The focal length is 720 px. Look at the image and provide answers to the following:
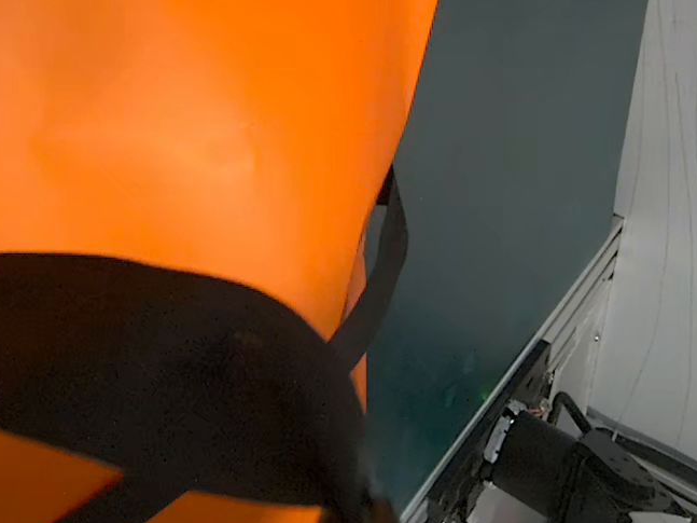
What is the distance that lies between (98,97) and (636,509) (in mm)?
535

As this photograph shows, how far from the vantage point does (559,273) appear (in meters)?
0.659

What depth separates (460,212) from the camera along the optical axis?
0.438 m

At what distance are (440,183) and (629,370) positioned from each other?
1.887ft

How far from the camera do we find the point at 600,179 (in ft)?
2.188

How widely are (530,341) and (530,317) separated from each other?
1.23 inches

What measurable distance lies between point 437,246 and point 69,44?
1.018 ft

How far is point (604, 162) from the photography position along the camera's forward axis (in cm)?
65.8

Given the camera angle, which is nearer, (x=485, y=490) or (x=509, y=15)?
(x=509, y=15)

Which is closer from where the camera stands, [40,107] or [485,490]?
[40,107]

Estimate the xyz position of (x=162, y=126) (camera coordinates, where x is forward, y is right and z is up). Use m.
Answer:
(0.162, -0.042, 0.029)

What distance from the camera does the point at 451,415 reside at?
550mm

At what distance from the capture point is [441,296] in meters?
0.456

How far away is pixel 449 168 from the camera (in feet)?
1.338

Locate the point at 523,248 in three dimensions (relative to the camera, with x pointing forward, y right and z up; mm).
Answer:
(556, 133, 13)

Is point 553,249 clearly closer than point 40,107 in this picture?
No

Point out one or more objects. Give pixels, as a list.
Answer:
- black lettered ribbon (24, 322)

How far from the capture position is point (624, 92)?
2.114 ft
